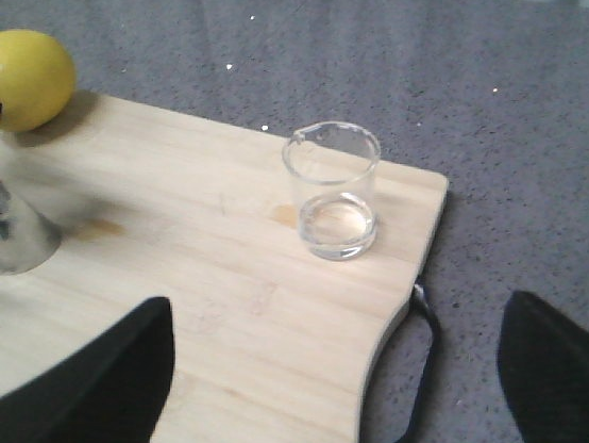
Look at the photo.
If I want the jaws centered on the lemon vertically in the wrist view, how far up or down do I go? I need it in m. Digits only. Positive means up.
+0.025
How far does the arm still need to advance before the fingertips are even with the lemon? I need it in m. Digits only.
0.250
